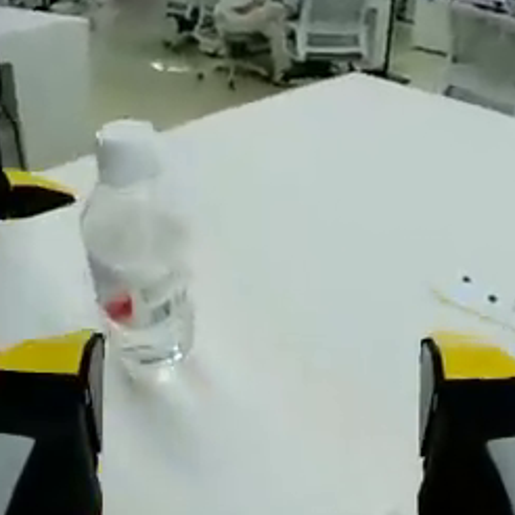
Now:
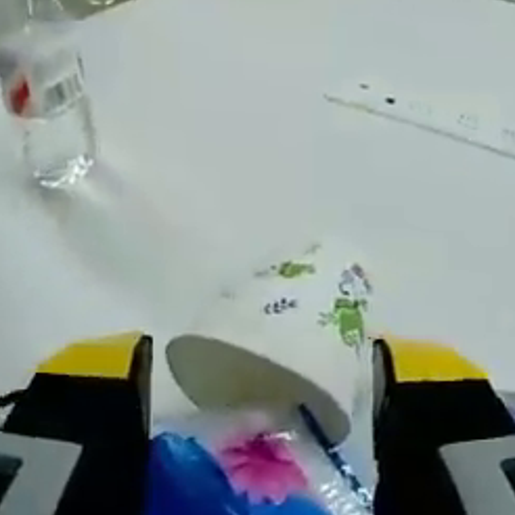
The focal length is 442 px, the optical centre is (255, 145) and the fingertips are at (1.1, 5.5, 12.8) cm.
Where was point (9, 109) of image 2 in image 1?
[103, 312]
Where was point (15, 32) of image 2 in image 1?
[126, 258]
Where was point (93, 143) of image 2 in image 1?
[190, 337]
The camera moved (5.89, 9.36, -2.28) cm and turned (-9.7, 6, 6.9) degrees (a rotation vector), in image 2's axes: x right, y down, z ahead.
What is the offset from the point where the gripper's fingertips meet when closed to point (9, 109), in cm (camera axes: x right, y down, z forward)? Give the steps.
Match in image 1: (103, 312)
Lens distortion: too large to triangulate
Estimated depth: about 26.8 cm
Right of the camera: about -16.9 cm
Down from the camera: about -2.5 cm
From the fingertips = (right, down, depth) - fingertips = (-16.9, -2.5, 26.8) - (1.1, 5.5, 12.8) = (-18.0, -8.0, 14.0) cm
If I closed now, would that point be between the fingertips? no
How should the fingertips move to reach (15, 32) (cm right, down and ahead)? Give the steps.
Match in image 1: (126, 258)
Lens distortion: too large to triangulate
Estimated depth: about 23.5 cm
Right of the camera: about -14.7 cm
Down from the camera: about -6.9 cm
From the fingertips = (right, down, depth) - fingertips = (-14.7, -6.9, 23.5) - (1.1, 5.5, 12.8) = (-15.8, -12.4, 10.7) cm
If I closed now, would that point be between the fingertips? no
